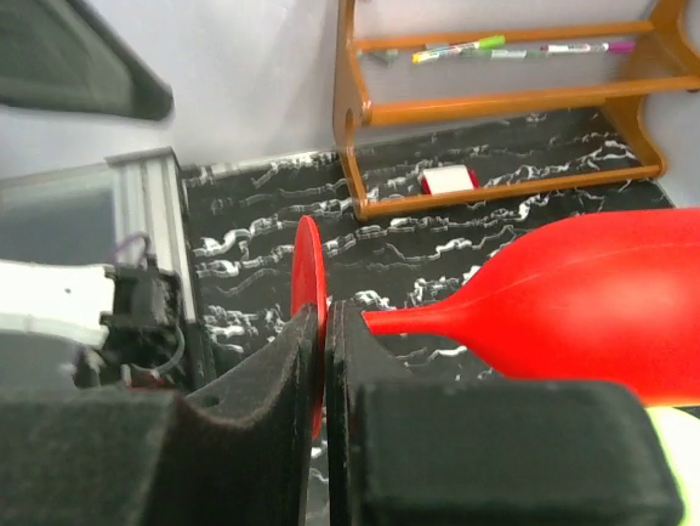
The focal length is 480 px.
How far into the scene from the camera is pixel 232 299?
0.607 meters

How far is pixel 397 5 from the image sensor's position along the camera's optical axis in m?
0.597

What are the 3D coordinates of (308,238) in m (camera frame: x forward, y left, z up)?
(0.161, 0.014, 0.008)

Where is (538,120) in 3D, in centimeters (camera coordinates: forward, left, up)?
(78.8, -31.3, 23.7)

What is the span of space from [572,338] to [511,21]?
0.637 meters

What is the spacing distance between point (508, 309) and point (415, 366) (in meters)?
0.424

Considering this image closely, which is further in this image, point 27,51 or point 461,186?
point 461,186

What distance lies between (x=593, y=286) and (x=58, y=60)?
0.190 m

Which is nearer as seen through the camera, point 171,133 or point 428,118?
point 428,118

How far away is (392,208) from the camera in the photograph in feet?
2.173

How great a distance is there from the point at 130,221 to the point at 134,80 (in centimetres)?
55.3

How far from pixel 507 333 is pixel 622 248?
4.9 centimetres

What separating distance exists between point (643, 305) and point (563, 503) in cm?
15.1

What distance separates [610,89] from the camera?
61.2 cm

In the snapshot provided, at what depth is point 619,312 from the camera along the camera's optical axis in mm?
156

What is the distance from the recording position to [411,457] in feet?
0.104

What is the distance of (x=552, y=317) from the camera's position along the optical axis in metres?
0.160

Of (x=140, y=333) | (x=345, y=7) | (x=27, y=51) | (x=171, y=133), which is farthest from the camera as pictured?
(x=171, y=133)

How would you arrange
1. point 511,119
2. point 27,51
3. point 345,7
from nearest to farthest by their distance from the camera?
point 27,51 < point 345,7 < point 511,119

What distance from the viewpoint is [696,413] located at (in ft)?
1.849

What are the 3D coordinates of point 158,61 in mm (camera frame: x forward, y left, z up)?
(583, 237, 249)

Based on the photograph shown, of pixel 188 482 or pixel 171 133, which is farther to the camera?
pixel 171 133

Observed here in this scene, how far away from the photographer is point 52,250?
636mm
